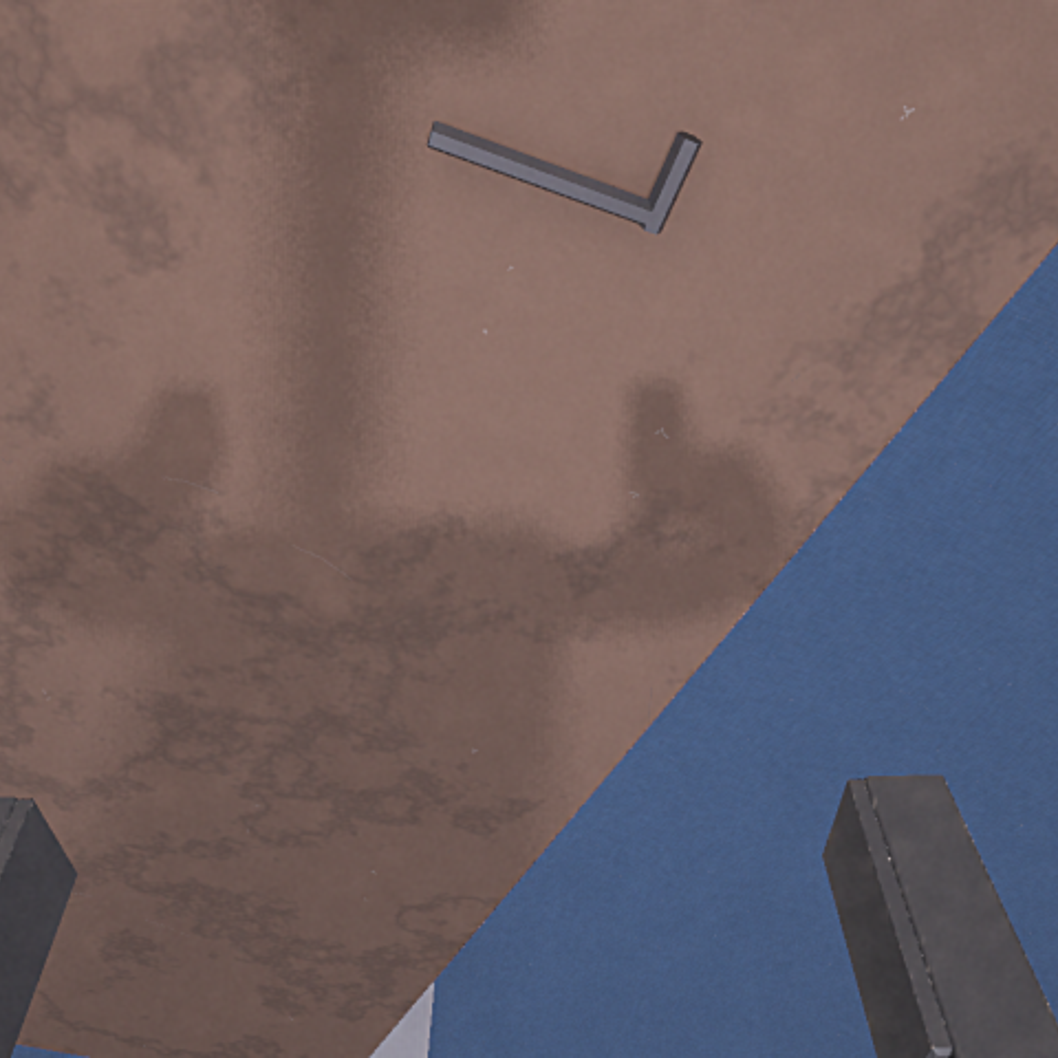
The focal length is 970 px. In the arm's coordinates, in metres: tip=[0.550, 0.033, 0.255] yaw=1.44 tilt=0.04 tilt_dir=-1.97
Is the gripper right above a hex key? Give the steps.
Hex key: pixel (571, 181)
Going straight down, the gripper lands at: (510, 160)
Error right in the picture ~ 0.018 m
Error up in the picture ~ -0.007 m
Picture right, in the arm's axes = (cos(yaw), sin(yaw)) = (cos(1.44), sin(1.44)) = (0.130, 0.991)
Picture up, in the arm's axes = (-sin(yaw), cos(yaw)) = (-0.991, 0.130)
Move = error right * picture right + error up * picture up = 0.018 * (0.130, 0.991) + (-0.007) * (-0.991, 0.130) = (0.009, 0.017) m
Target = tip + move = (0.550, 0.033) + (0.009, 0.017) = (0.559, 0.050) m
Length of the move = sqrt(0.009**2 + 0.017**2) = 0.019 m
Lined up (within 0.02 m)? 0.019 < 0.02, so yes
